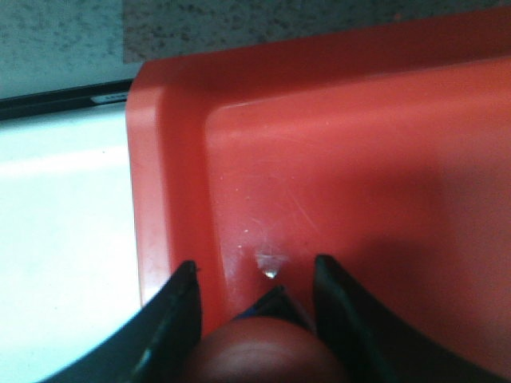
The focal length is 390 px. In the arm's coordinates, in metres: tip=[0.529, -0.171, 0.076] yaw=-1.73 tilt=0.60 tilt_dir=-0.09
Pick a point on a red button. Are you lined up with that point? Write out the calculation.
Red button: pixel (263, 351)
Going straight down, the gripper lands at: (268, 287)
Offset right in the picture ≈ 0.002 m
Offset up in the picture ≈ -0.012 m
Picture right, in the arm's axes = (cos(yaw), sin(yaw)) = (cos(-1.73), sin(-1.73)) = (-0.159, -0.987)
Picture up, in the arm's axes = (-sin(yaw), cos(yaw)) = (0.987, -0.159)
Move = offset right × picture right + offset up × picture up = 0.002 × (-0.159, -0.987) + (-0.012) × (0.987, -0.159) = (-0.012, 0.000) m
Goal = tip + move = (0.529, -0.171) + (-0.012, 0.000) = (0.517, -0.171) m
Distance to move = √((-0.012)² + 0.000²) = 0.012 m
Lined up (within 0.02 m)? 0.012 < 0.02, so yes
